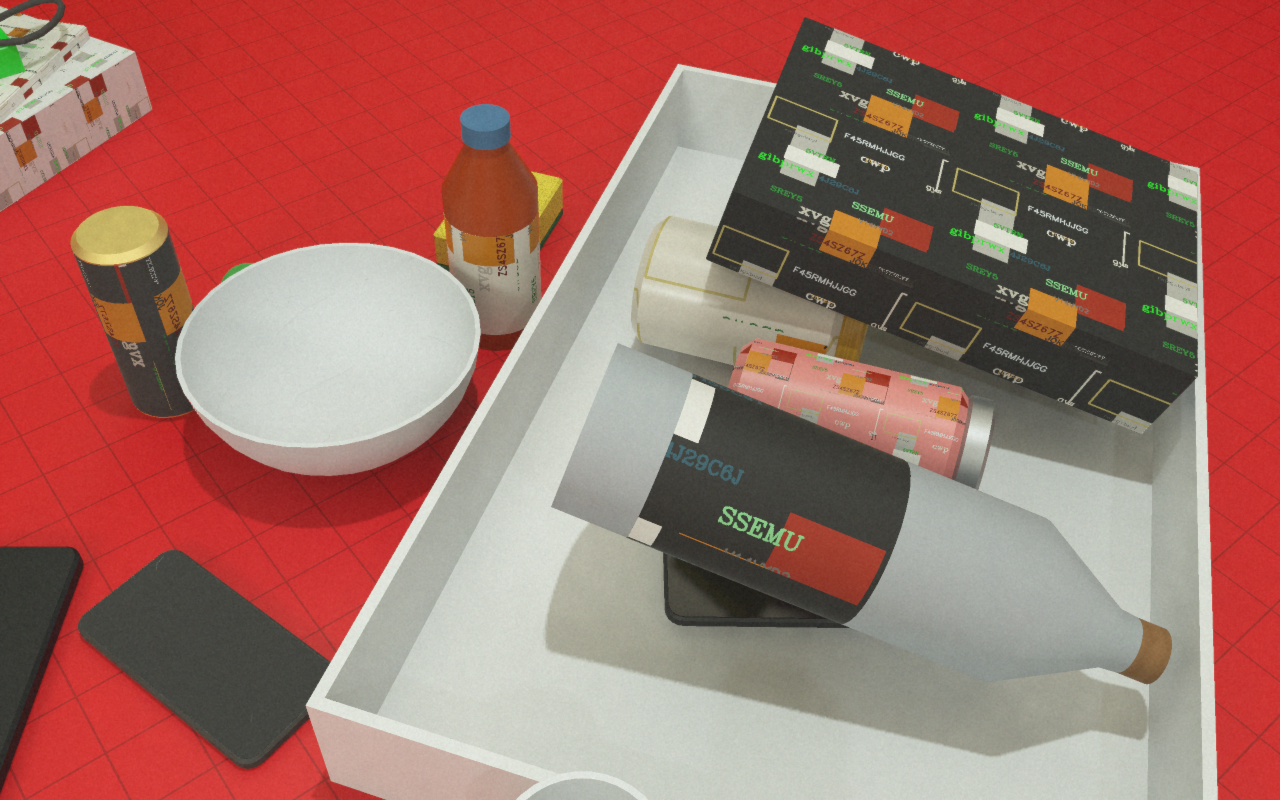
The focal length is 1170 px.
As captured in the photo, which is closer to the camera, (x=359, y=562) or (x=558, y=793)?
(x=558, y=793)

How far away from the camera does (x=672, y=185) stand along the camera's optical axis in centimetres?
94.1

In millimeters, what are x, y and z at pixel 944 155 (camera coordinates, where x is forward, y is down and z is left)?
(735, -154, -191)

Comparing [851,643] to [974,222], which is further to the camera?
[974,222]

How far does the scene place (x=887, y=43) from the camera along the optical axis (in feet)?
3.668

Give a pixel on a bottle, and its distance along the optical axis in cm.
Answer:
(493, 226), 72.8 cm

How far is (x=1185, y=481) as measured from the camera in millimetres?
668

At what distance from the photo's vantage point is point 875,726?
61.5cm

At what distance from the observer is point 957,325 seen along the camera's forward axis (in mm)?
691

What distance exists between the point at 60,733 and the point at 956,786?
0.458 m

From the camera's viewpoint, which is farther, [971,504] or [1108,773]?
[1108,773]

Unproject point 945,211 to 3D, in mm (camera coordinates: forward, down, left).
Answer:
(702, -113, -183)

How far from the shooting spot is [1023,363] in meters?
0.696

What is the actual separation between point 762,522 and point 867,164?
275 mm

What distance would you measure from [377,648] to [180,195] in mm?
489

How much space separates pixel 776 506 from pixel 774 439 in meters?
0.032

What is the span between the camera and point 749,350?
651mm

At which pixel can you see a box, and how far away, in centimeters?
(971, 227), 69.8 centimeters

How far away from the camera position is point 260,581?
0.667 m
